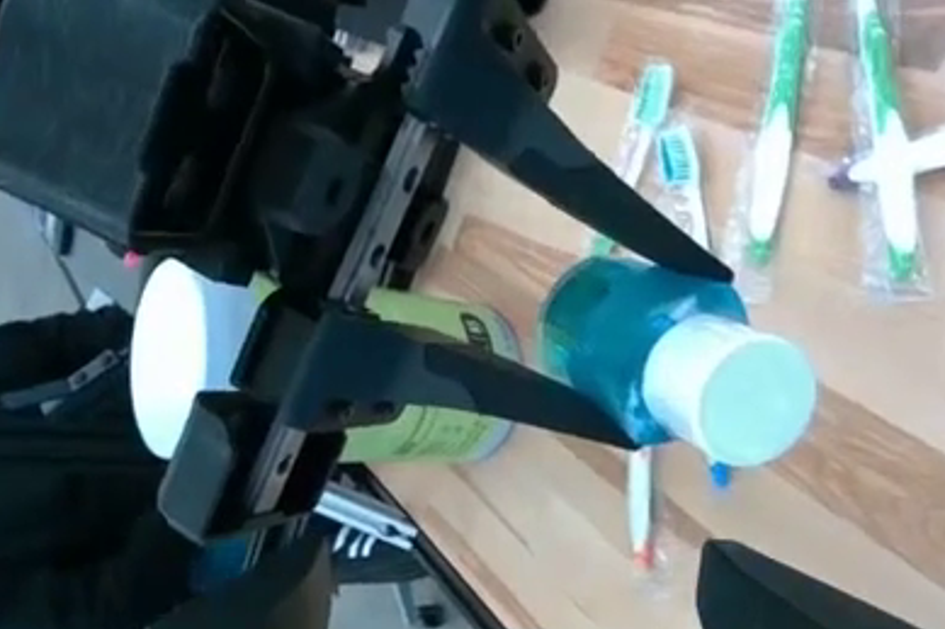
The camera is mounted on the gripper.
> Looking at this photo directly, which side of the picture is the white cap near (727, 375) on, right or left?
right
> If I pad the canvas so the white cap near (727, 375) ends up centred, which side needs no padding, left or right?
left
